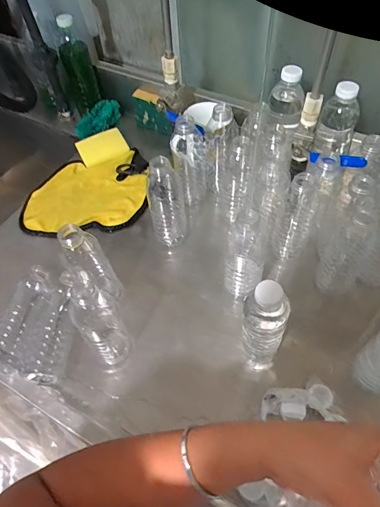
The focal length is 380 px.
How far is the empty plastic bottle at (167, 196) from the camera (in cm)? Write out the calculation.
Edges: (158, 155), (174, 246)
Actual span: about 15.1 cm
Apparent span = sqrt((174 - 158)^2 + (246 - 155)^2) = 92 px
Depth = focal length * actual span / apparent span = 380 * 15.1 / 92 = 62.4 cm
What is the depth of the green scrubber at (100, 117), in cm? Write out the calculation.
Edges: (75, 127), (120, 109)
Actual span: about 10.9 cm
Apparent span = sqrt((120 - 75)^2 + (127 - 109)^2) = 48 px
Depth = focal length * actual span / apparent span = 380 * 10.9 / 48 = 86.3 cm
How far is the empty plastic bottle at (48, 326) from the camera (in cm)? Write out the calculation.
Edges: (67, 272), (37, 382)
Actual span: about 17.2 cm
Apparent span = sqrt((67 - 37)^2 + (382 - 272)^2) = 114 px
Depth = focal length * actual span / apparent span = 380 * 17.2 / 114 = 57.3 cm
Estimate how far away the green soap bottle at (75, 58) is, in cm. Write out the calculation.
Edges: (60, 14), (90, 110)
Actual span: about 21.7 cm
Apparent span = sqrt((90 - 60)^2 + (110 - 14)^2) = 101 px
Depth = focal length * actual span / apparent span = 380 * 21.7 / 101 = 81.6 cm
